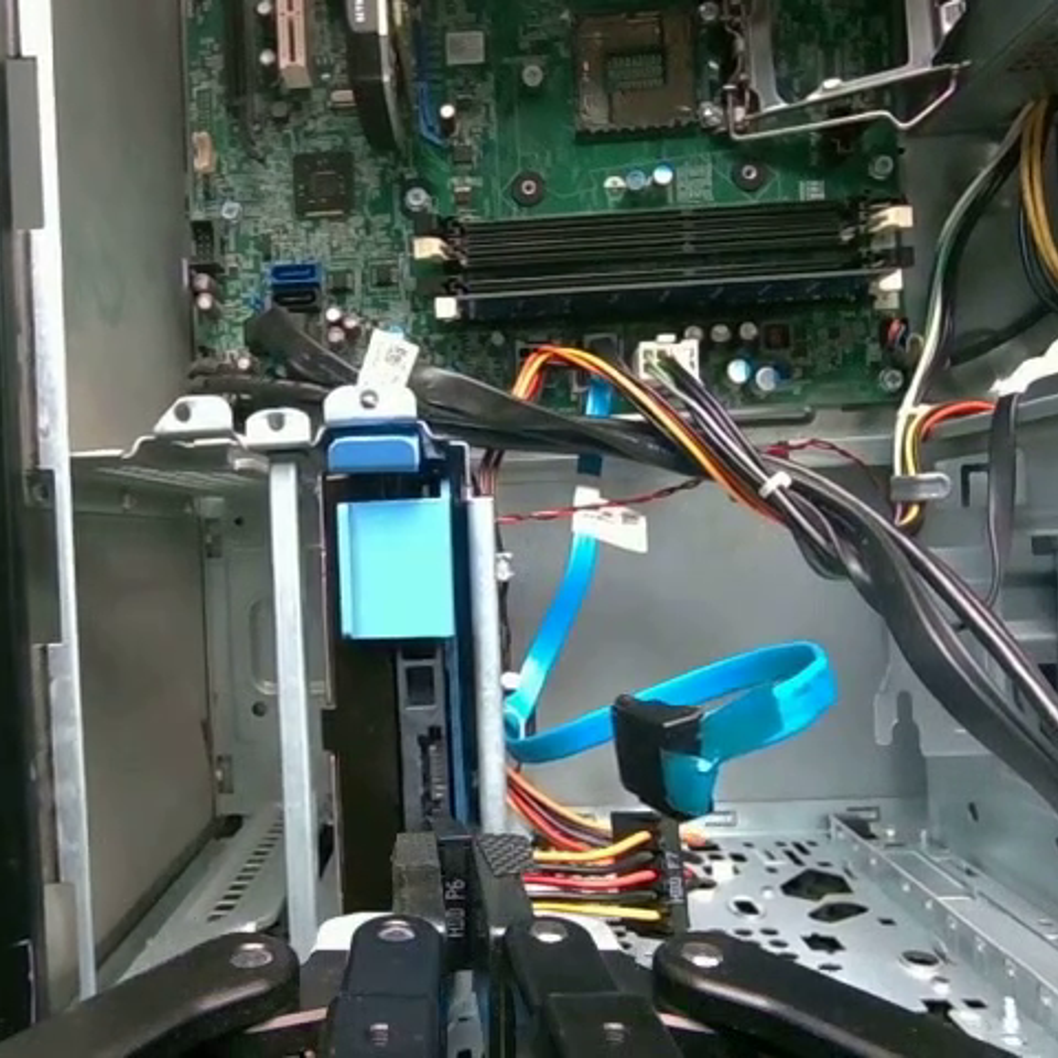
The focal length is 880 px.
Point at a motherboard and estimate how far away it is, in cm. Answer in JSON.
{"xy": [481, 177], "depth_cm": 30.3}
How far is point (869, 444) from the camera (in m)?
0.295
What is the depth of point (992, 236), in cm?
29.2
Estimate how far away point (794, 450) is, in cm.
30.0
